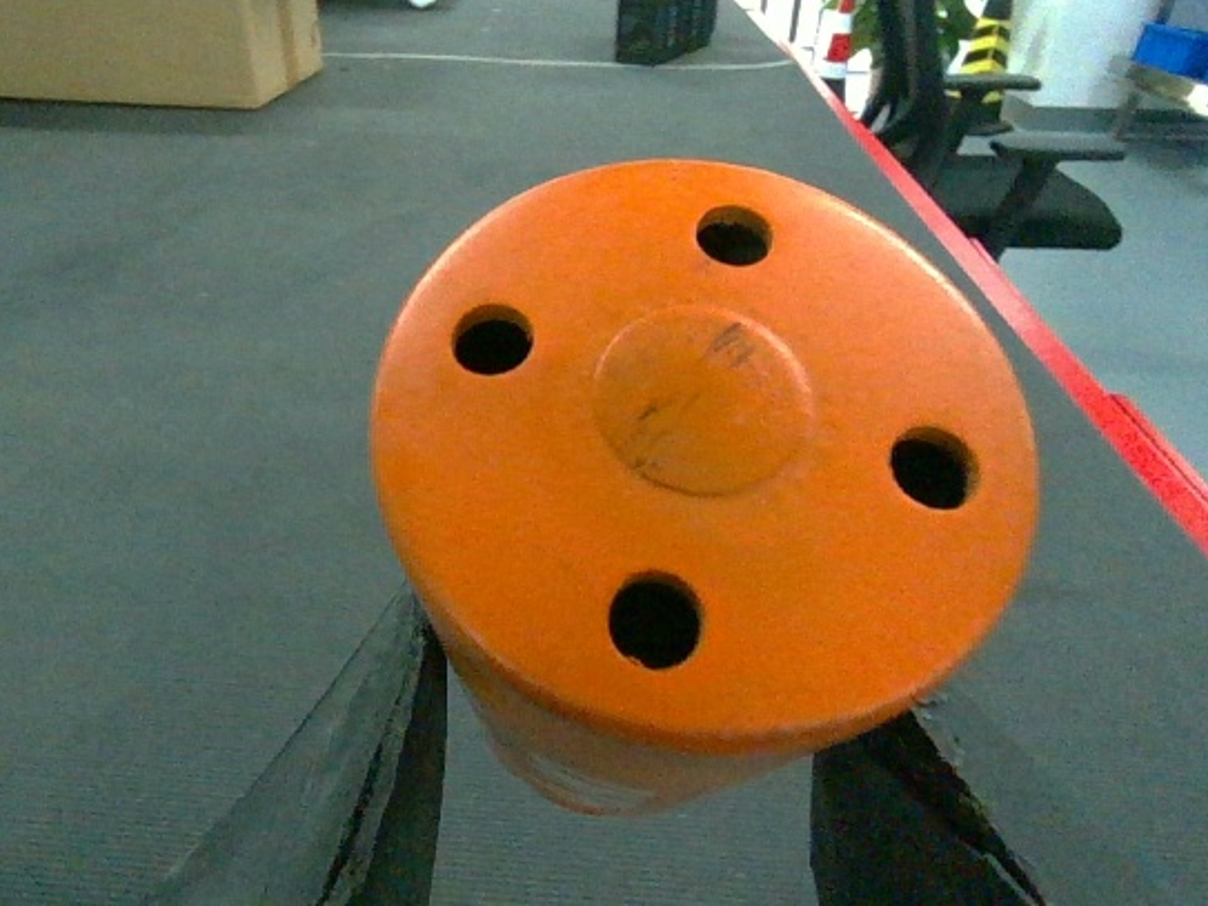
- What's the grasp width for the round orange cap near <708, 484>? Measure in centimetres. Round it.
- roughly 5 centimetres
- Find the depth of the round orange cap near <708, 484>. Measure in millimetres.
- Estimated at 62 millimetres.
